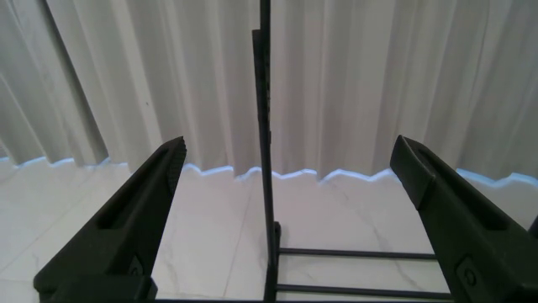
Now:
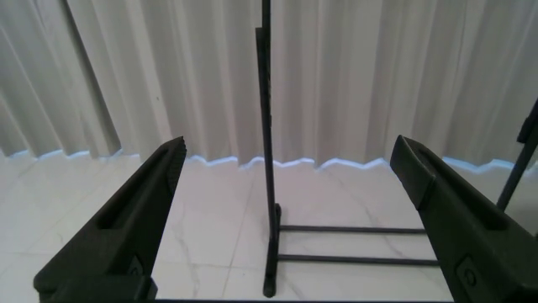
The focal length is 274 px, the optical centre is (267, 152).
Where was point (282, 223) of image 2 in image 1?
[282, 245]
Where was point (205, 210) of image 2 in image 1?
[197, 229]
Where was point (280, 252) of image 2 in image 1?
[279, 281]
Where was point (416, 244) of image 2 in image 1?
[431, 272]
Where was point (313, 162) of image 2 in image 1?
[315, 173]
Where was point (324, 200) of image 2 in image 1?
[327, 218]
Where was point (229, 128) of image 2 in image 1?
[225, 136]
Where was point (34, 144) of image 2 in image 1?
[15, 151]
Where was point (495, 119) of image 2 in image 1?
[516, 129]
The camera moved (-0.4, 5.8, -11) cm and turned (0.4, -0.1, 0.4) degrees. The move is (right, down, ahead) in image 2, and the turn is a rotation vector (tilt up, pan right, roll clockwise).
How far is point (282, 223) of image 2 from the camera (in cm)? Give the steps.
Match in image 1: (282, 245)
Lens distortion: small
With the camera's turn undone = (282, 245) rotated by (-0.4, 0.1, -0.4) degrees = (283, 247)
Disparity in y = 247 - 223 = 24 px
Pixels from centre = 247 - 152 = 95 px
Depth = (focal length * move down - pixels from centre * move ahead) / disparity = (274 * 5.8 - 95 * (-11)) / 24 = (1589.2 - (-1045)) / 24 = 2634.2 / 24 = 109.8 cm
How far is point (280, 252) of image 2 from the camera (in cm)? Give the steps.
Match in image 1: (279, 281)
Lens distortion: small
With the camera's turn undone = (279, 281) rotated by (-0.4, 0.1, -0.4) degrees = (280, 283)
Disparity in y = 283 - 252 = 31 px
Pixels from centre = 283 - 152 = 131 px
Depth = (focal length * move down - pixels from centre * move ahead) / disparity = (274 * 5.8 - 131 * (-11)) / 31 = (1589.2 - (-1441)) / 31 = 3030.2 / 31 = 97.7 cm
